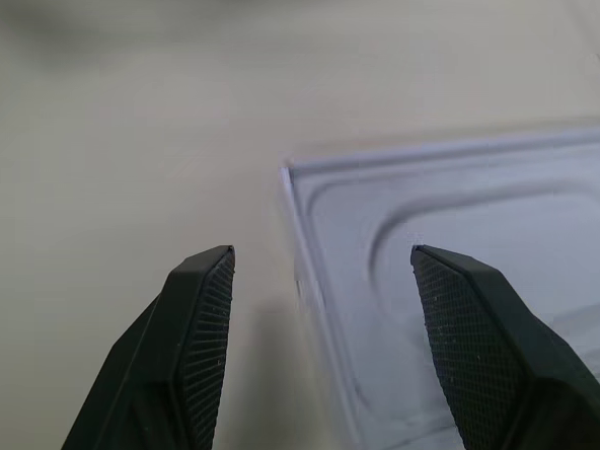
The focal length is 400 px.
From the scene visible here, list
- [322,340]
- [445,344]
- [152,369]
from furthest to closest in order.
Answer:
1. [322,340]
2. [445,344]
3. [152,369]

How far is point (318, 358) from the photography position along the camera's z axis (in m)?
0.113

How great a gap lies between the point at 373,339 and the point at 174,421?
7.0cm

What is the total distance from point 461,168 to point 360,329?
0.080 meters

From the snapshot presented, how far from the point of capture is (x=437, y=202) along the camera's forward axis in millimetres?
148

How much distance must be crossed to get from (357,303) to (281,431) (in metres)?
0.042

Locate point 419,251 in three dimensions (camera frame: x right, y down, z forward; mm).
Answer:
(29, 7, 99)

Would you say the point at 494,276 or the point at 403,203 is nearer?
the point at 494,276

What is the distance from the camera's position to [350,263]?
12.7 centimetres

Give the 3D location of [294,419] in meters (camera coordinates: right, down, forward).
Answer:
(-0.001, 0.051, 0.104)

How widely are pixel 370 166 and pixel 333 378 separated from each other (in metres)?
0.075

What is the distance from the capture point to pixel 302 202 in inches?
5.23

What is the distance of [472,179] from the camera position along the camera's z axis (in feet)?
0.514

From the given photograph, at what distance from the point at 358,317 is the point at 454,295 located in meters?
0.045

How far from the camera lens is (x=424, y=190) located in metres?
0.148

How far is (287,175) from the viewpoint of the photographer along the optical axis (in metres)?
0.136

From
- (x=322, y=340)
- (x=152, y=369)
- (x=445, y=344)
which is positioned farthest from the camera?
(x=322, y=340)

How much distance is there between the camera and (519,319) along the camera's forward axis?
0.213 feet

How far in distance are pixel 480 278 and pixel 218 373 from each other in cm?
5.2

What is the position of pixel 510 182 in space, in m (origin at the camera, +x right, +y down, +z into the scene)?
(0.084, -0.017, 0.161)

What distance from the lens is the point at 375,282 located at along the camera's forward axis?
12.6cm

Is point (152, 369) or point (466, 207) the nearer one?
point (152, 369)
